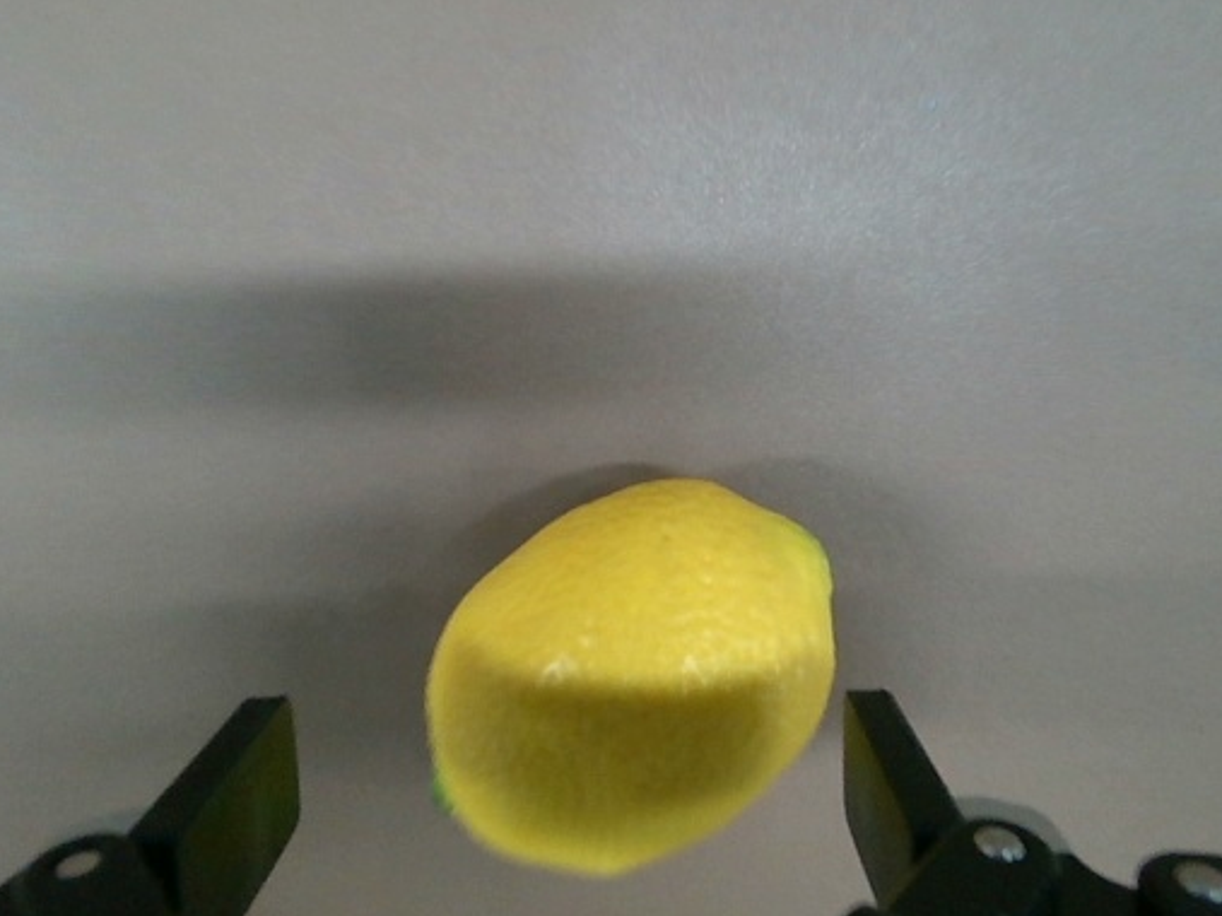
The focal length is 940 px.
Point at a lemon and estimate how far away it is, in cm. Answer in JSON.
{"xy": [635, 673], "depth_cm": 13.9}
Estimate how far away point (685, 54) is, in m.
0.183
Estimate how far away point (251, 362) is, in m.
0.189
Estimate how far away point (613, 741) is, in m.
0.140
